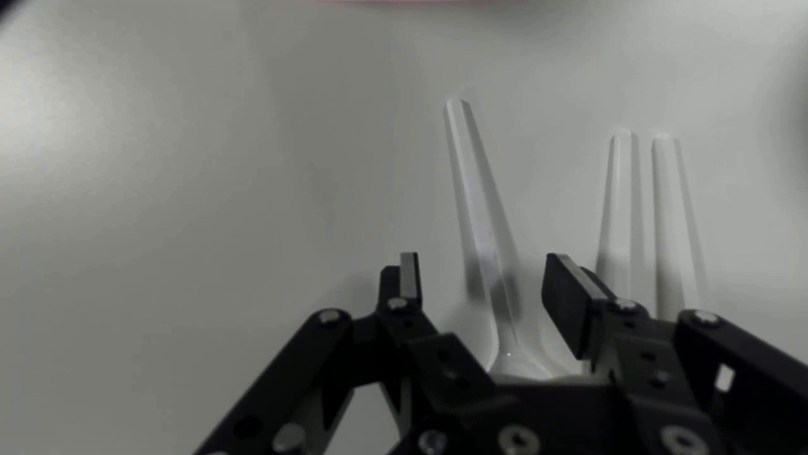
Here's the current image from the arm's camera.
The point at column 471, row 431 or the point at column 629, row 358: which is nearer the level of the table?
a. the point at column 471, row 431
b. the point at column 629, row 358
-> b
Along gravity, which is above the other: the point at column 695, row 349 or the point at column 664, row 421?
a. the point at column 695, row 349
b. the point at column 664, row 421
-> b
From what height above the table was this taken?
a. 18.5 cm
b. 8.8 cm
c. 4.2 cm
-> a
